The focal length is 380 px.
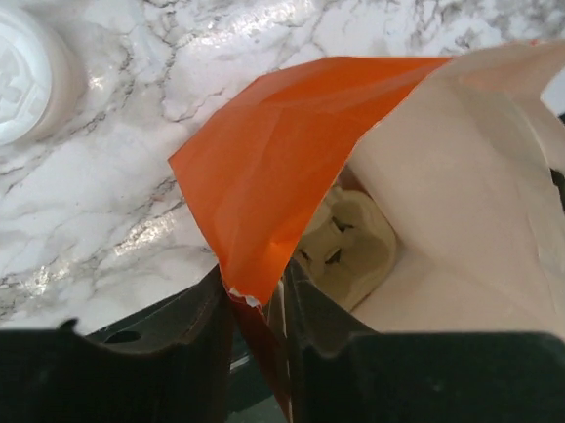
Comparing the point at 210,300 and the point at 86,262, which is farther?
the point at 86,262

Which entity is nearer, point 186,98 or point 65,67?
point 65,67

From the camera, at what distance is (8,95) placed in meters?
0.242

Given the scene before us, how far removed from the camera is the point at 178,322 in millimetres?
83

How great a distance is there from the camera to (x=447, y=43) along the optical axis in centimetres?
40.0

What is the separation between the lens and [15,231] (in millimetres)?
306

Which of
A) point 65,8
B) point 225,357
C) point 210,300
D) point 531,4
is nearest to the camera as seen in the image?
point 210,300

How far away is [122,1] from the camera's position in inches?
11.61

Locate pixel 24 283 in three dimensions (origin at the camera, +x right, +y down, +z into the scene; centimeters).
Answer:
(-21.8, 6.1, 31.7)

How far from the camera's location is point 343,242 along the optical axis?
0.346 metres

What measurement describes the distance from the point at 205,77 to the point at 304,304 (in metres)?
0.281

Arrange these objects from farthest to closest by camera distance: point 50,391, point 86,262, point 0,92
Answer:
point 86,262, point 0,92, point 50,391

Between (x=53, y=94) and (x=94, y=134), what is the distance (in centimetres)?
6.5

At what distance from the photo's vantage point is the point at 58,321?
333mm

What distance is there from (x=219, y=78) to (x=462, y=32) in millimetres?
264

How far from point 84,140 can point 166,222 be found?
0.096m

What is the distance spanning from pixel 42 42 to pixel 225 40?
5.59 inches

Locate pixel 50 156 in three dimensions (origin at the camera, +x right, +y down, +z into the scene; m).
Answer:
(-0.187, -0.044, 0.302)

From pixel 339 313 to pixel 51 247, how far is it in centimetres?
31.0

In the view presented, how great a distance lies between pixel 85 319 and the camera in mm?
341

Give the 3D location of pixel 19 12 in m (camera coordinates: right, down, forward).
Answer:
(-0.163, -0.124, 0.233)

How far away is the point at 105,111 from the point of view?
1.013 ft

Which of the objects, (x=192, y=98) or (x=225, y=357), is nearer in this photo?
(x=225, y=357)
